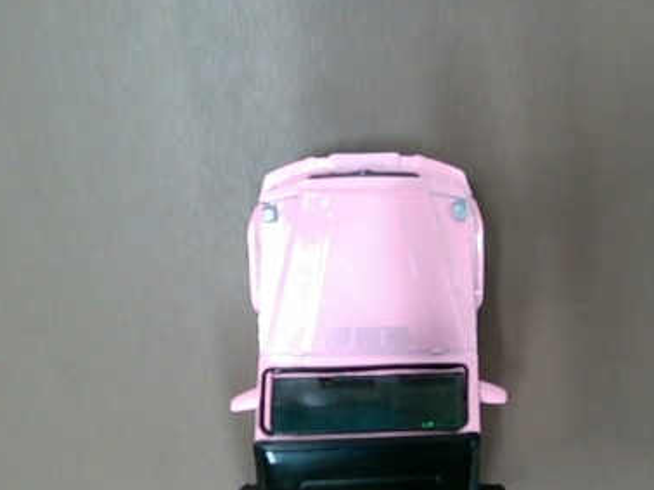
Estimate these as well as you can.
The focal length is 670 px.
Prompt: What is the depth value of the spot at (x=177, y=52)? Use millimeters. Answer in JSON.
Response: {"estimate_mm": 163}

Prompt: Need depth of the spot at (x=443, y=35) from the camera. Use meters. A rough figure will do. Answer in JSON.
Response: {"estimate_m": 0.15}

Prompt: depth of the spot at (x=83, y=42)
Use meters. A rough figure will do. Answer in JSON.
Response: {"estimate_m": 0.17}

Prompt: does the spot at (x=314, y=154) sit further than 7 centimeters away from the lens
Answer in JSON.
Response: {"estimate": true}

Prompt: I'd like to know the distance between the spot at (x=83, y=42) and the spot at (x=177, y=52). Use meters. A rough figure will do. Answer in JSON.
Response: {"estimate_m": 0.02}

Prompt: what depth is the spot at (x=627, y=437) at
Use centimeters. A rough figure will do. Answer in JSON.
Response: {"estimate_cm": 16}

